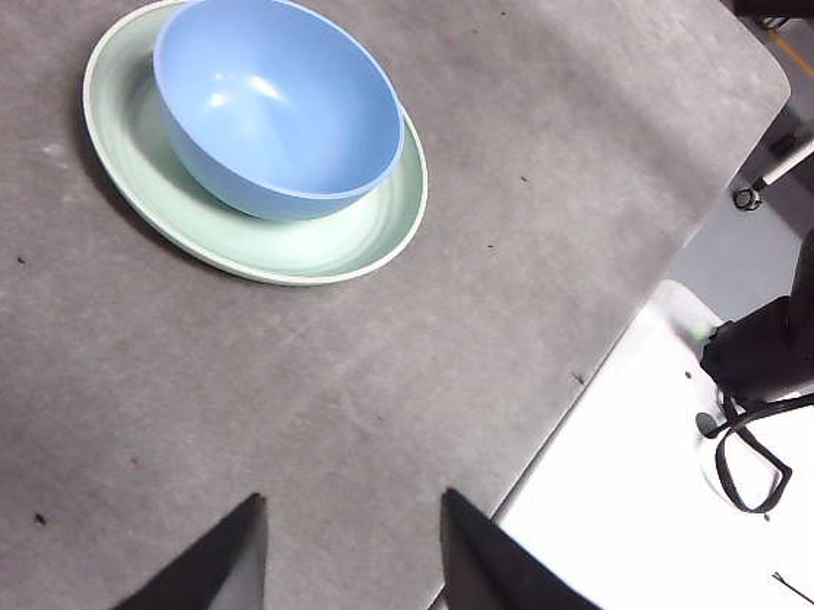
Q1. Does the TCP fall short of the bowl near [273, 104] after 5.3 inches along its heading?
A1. Yep.

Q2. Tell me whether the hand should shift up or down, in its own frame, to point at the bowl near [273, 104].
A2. For pointing at the bowl near [273, 104], the required vertical shift in the gripper's frame is up.

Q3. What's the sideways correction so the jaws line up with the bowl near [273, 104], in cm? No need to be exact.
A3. Roughly 5 centimeters to the left for the bowl near [273, 104].

